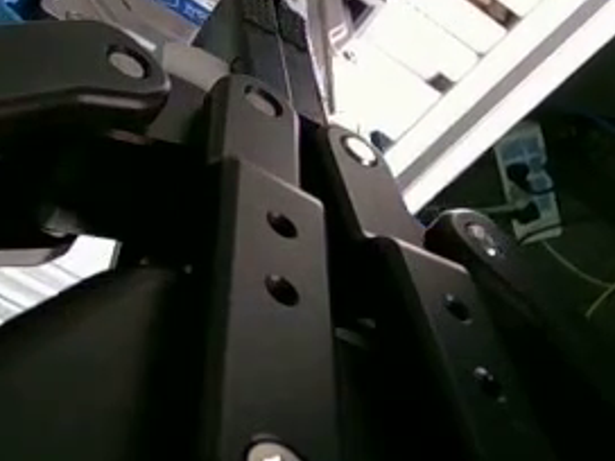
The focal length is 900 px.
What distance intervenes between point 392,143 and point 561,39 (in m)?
0.09

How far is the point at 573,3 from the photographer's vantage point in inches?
14.86

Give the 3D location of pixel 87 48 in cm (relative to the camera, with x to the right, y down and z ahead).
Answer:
(-2.7, -2.2, 10.5)

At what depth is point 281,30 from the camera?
0.492 feet

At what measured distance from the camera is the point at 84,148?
0.345ft

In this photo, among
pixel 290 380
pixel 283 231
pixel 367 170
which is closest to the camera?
pixel 290 380

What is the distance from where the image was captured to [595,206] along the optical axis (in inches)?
57.36

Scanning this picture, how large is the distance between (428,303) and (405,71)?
1.020ft

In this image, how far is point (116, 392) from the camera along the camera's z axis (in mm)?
76

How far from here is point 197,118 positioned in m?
0.12

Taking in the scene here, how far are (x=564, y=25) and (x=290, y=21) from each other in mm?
259

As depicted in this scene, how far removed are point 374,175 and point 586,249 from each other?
147.7cm

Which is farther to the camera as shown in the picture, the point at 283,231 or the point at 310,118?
the point at 310,118

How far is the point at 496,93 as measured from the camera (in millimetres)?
405

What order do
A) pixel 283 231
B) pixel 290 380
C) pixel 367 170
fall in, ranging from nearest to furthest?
pixel 290 380 → pixel 283 231 → pixel 367 170

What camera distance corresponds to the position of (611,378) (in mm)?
109

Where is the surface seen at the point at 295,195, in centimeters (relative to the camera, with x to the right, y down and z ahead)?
(-0.2, -0.4, 10.4)

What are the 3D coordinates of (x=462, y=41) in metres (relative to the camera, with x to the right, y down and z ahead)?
(0.066, -0.082, 0.388)

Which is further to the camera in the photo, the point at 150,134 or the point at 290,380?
the point at 150,134

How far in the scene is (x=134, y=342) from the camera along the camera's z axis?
81 millimetres

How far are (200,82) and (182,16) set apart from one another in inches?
4.59
